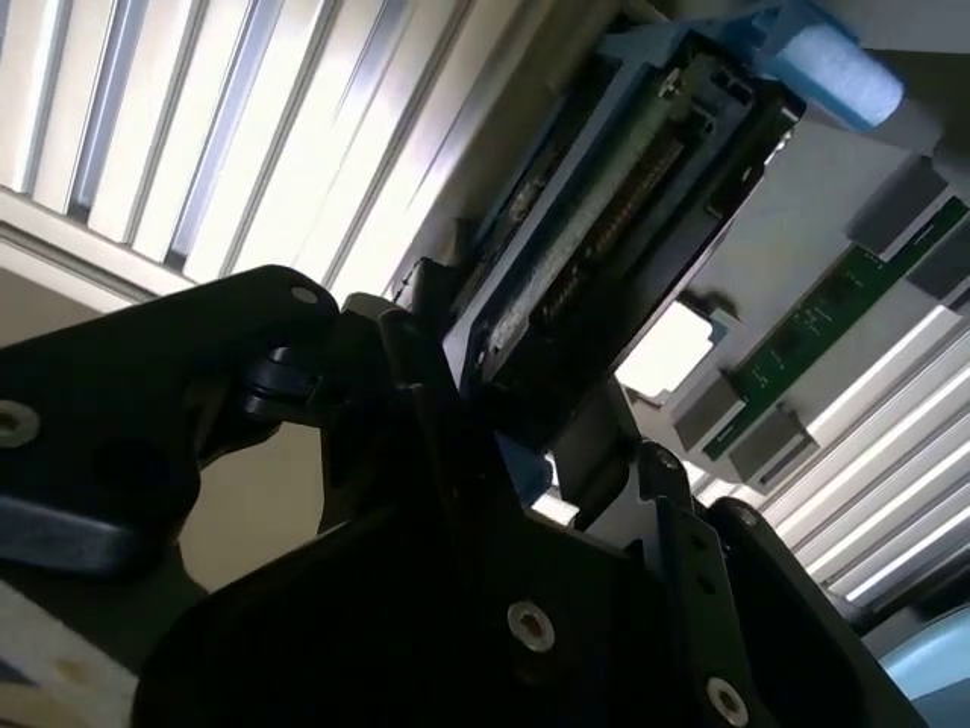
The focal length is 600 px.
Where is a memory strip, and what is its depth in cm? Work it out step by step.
Pixel: (826, 311)
Opposite edges: (804, 298), (842, 336)
Size in pixels = √((842 - 804)² + (336 - 298)²) = 54 px
Physical size ≈ 2.1 cm
Depth = focal length · physical size / size in pixels = 600 · 2.1 / 54 = 23.3 cm
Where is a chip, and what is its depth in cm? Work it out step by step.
Pixel: (667, 354)
Opposite edges: (636, 390), (699, 317)
Size in pixels = √((699 - 636)² + (390 - 317)²) = 96 px
Physical size ≈ 4.2 cm
Depth = focal length · physical size / size in pixels = 600 · 4.2 / 96 = 26.2 cm
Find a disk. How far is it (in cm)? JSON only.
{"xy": [607, 213], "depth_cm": 10.9}
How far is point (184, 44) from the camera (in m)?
0.22
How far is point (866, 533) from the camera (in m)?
0.33
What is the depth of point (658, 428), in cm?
28.2
